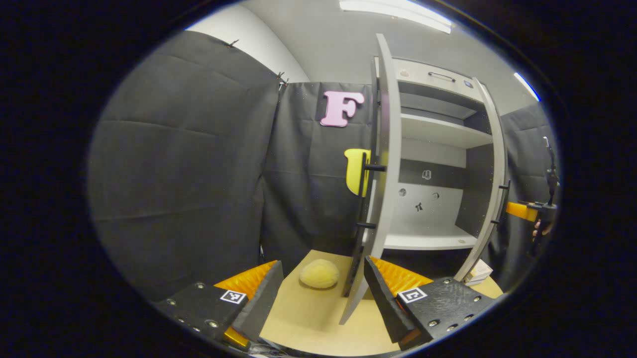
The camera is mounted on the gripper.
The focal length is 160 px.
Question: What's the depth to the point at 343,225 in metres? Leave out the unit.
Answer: 0.998

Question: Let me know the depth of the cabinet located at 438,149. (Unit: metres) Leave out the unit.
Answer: 0.595

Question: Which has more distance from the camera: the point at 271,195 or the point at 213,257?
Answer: point at 271,195

